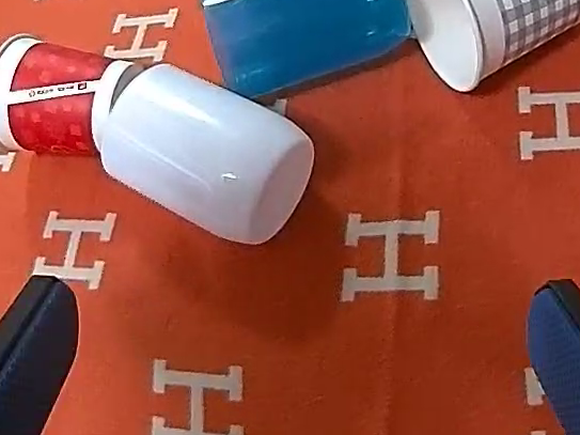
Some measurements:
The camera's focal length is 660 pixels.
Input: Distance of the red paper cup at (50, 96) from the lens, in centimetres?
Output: 33.7
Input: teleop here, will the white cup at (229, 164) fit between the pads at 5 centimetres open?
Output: No.
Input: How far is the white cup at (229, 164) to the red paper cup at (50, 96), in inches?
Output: 4.6
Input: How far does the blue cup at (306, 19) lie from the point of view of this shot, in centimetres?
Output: 34.0
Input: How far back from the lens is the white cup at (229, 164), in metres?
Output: 0.296
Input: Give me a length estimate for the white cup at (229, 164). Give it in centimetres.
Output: 10.3
